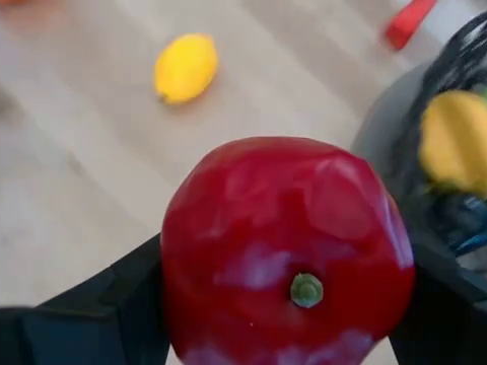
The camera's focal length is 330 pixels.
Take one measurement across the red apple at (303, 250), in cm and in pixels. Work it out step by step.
Physical size: about 5.5 cm
Edge pixels: (161, 250), (411, 250)
Apparent size = 411 - 161 = 250 px
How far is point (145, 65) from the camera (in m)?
0.330
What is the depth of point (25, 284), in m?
0.283
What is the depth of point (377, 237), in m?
0.066
